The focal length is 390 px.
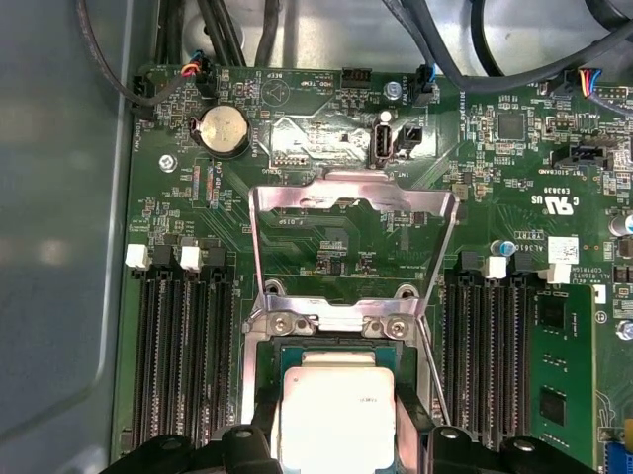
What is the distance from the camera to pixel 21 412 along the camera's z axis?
4.37 inches

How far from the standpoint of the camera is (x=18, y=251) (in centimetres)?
10.7

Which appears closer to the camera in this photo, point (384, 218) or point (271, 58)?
point (384, 218)

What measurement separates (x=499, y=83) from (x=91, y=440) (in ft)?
0.702

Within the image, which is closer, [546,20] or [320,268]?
[320,268]

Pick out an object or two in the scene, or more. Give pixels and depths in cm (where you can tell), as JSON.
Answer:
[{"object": "cpu cover", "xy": [336, 193], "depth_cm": 16.1}, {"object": "thin wire locking lever", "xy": [432, 370]}]

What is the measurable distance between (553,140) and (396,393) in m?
0.126

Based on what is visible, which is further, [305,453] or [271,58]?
[271,58]

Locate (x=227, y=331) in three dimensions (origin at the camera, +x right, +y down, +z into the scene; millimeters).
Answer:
(-35, 37, 159)

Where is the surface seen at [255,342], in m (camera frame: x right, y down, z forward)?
(-0.024, 0.041, 0.158)

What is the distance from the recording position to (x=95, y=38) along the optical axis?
140 millimetres

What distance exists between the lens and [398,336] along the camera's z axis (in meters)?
0.157

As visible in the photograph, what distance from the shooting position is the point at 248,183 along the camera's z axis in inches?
6.51

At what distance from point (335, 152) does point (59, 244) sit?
107 mm

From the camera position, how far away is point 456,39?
18.5cm

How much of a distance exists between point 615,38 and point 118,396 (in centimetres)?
24.6

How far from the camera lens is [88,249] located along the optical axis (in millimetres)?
142

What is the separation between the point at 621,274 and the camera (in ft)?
0.534
